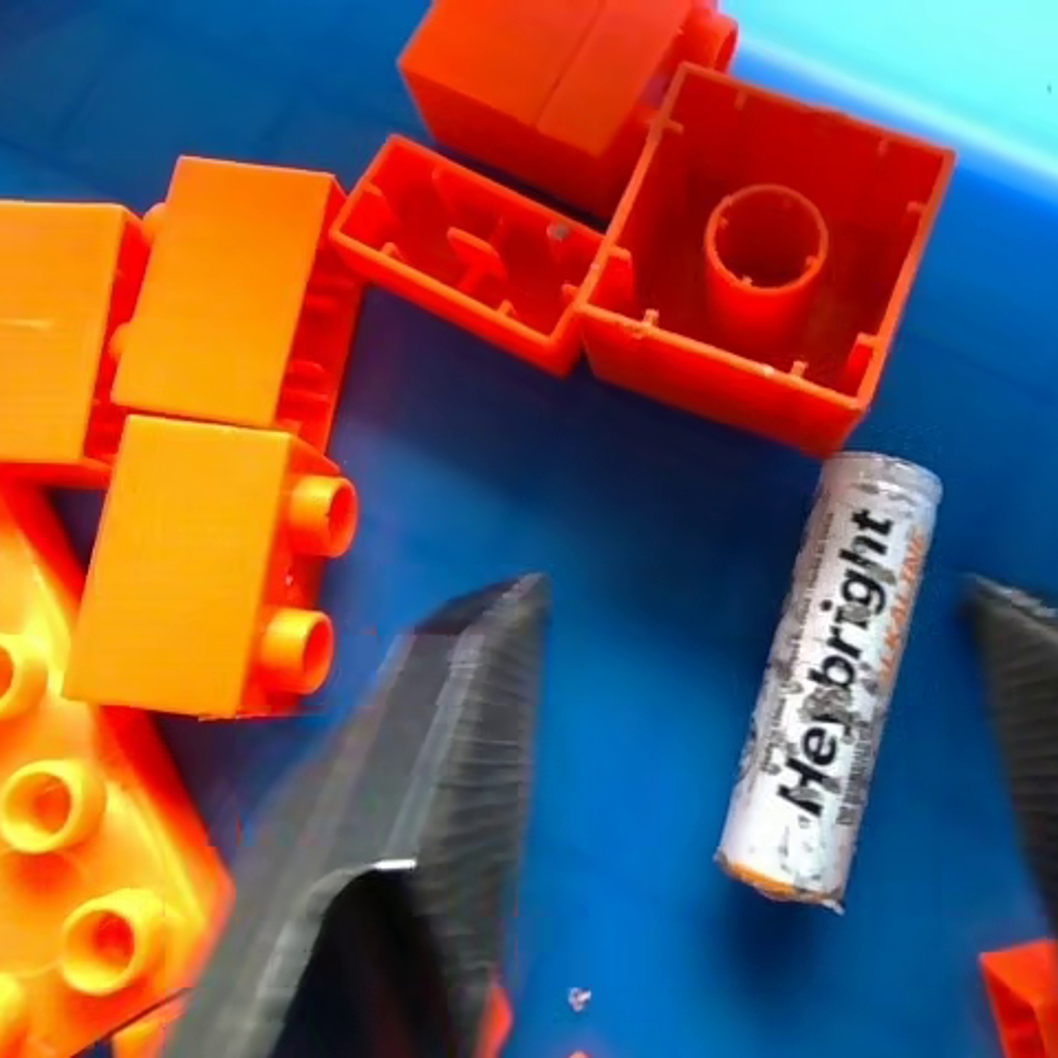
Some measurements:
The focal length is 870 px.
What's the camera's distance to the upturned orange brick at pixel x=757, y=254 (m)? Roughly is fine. roughly 0.11 metres
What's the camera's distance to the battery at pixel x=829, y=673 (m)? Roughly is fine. roughly 0.10 metres
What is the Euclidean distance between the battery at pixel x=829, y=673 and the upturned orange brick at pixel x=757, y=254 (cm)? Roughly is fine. roughly 5 centimetres
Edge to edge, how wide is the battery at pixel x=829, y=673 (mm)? roughly 14 millimetres
